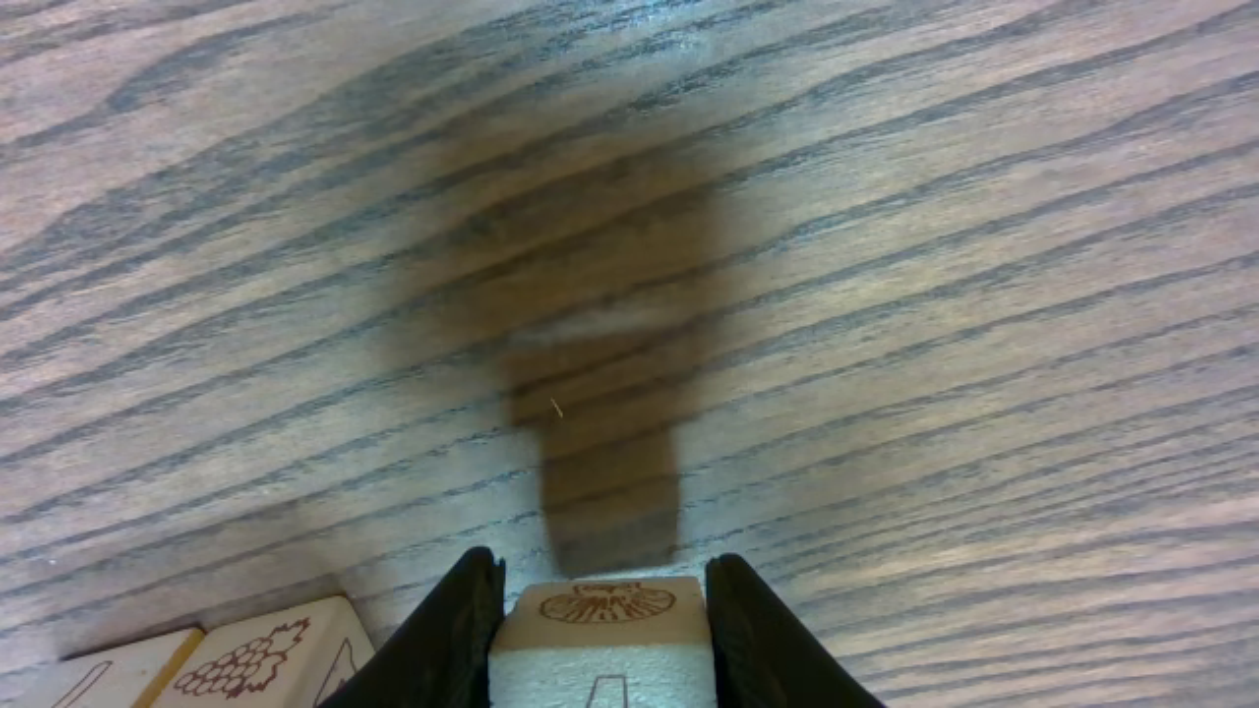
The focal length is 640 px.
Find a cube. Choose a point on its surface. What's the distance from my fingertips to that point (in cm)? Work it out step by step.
Where the fingertips would meet: pixel (622, 585), depth ~ 9.5 cm
Cube: pixel (600, 640), depth ~ 7.8 cm
Forward = object depth - fingertip depth = 7.8 - 9.5 = -1.7 cm
Right of the fingertips ~ -0.3 cm
Down from the fingertips ~ 0.0 cm
Distance = sqrt(forward**2 + right**2 + down**2) = sqrt((-1.7)**2 + (-0.3)**2 + 0.0**2) = 1.7 cm
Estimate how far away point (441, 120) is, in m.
0.10
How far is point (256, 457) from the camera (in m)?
0.11
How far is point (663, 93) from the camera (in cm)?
9.9
